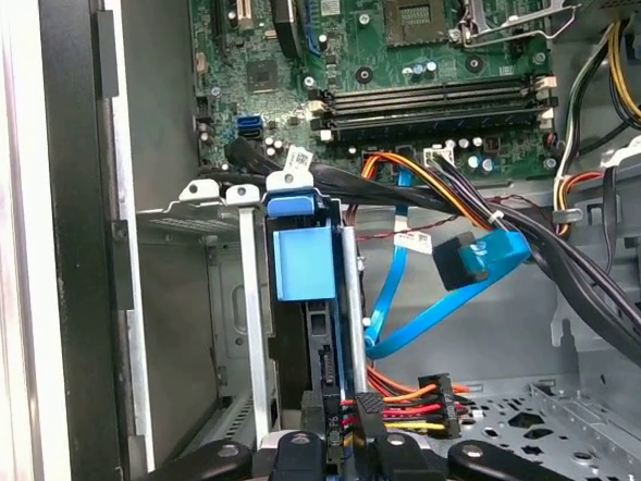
### What distance is pixel (636, 332) from the camera at?
0.186 metres.

### Range to pixel (155, 122)?
0.222 metres.

### At what distance from the camera does pixel (494, 35) appear?
0.294 metres.

